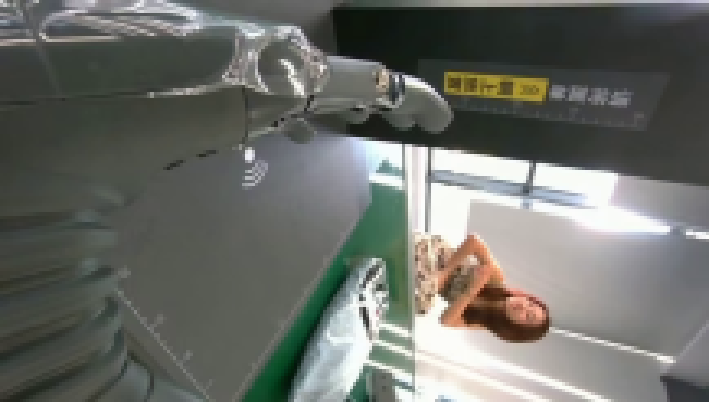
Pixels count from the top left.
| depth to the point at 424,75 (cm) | 33.7 |
